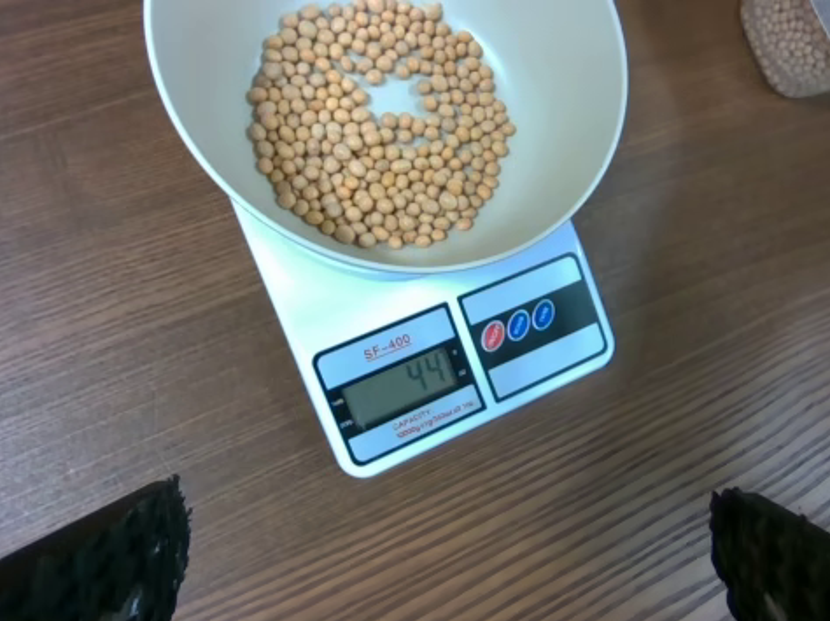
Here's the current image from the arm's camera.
Query: Approach-axis distance from fingertips to the small white scale at (429, 350), please.
[A] 4 inches
[B] 6 inches
Result: [B] 6 inches
Query: Please estimate how far the white bowl at (554, 44) lies ahead of the gripper tips along its pointing axis.
[A] 1 inch
[B] 8 inches
[C] 2 inches
[D] 4 inches
Result: [B] 8 inches
Query: Is my end effector aligned on the white bowl at (554, 44) inside 1 inch?
[A] Yes
[B] No
Result: [B] No
Query: gripper has to go right for the small white scale at (429, 350)?
[A] No
[B] Yes
Result: [A] No
